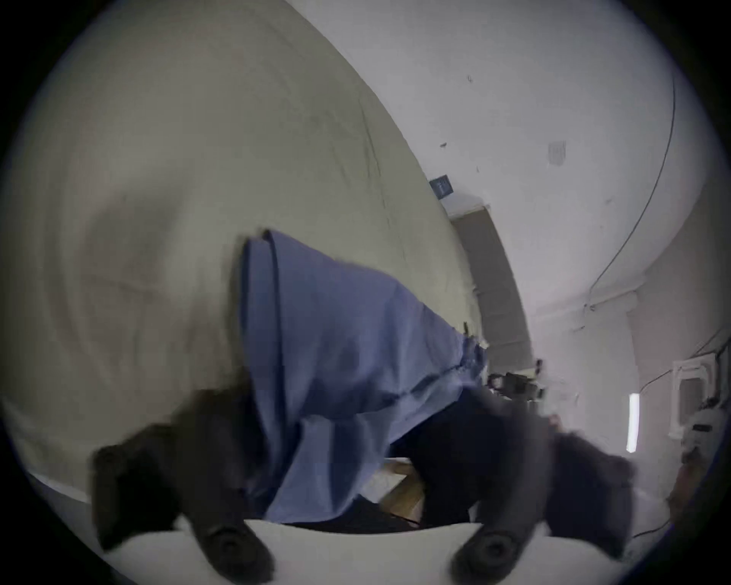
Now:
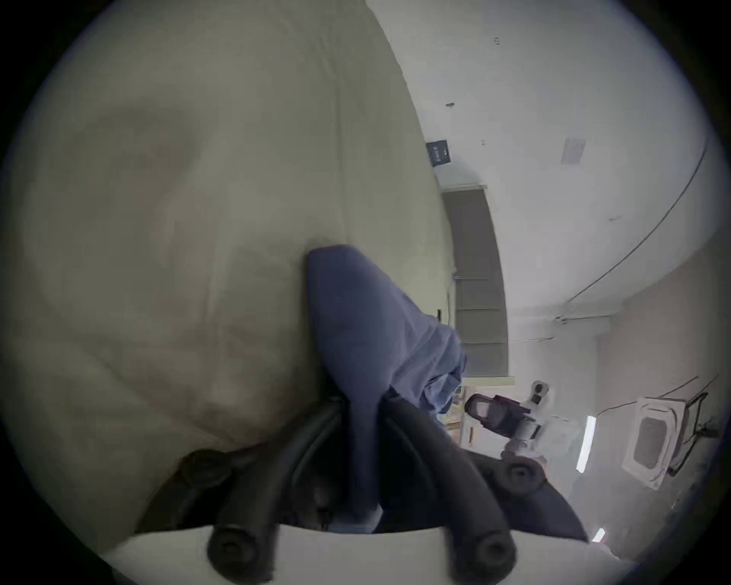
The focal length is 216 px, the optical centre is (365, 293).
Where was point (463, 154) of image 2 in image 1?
[464, 183]
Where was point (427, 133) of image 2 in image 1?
[429, 173]
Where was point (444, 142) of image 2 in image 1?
[445, 176]
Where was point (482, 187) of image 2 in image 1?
[485, 207]
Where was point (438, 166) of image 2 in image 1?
[444, 198]
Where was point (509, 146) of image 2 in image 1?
[499, 165]
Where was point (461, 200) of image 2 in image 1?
[469, 222]
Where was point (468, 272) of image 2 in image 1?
[485, 286]
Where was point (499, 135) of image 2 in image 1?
[489, 158]
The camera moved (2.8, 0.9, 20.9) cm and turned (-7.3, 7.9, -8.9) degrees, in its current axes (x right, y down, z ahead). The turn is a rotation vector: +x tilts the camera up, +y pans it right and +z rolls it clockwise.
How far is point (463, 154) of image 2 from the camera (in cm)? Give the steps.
Match in image 1: (464, 183)
Lens distortion: too large to triangulate
Depth ≈ 101.9 cm
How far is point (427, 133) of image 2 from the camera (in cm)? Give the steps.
Match in image 1: (429, 173)
Lens distortion: too large to triangulate
Depth ≈ 93.1 cm
